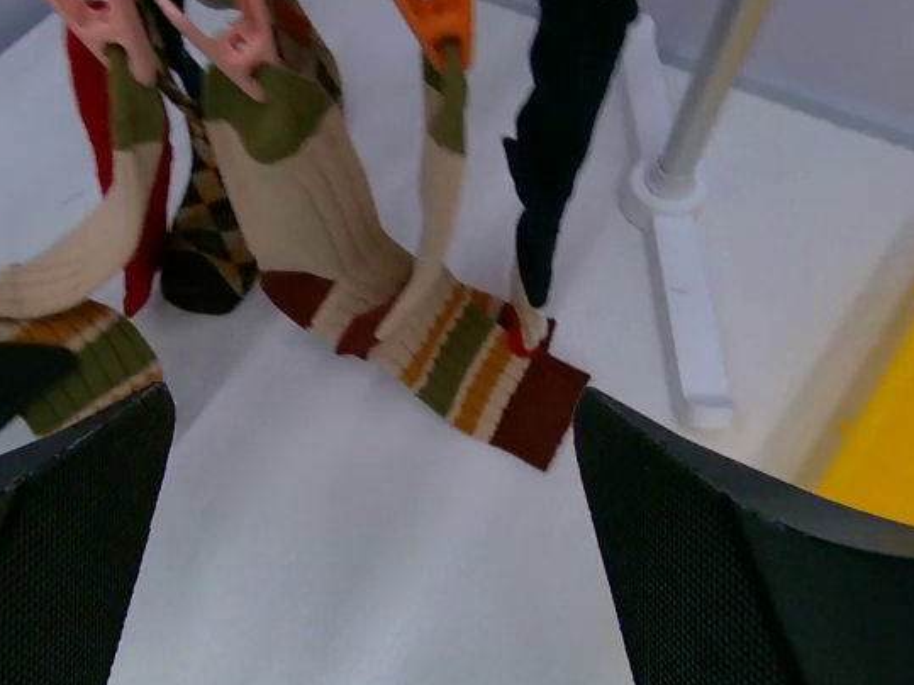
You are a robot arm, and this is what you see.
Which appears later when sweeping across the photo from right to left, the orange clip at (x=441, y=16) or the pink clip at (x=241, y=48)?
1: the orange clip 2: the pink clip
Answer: 2
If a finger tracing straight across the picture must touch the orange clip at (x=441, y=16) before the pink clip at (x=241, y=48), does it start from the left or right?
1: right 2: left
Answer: 1
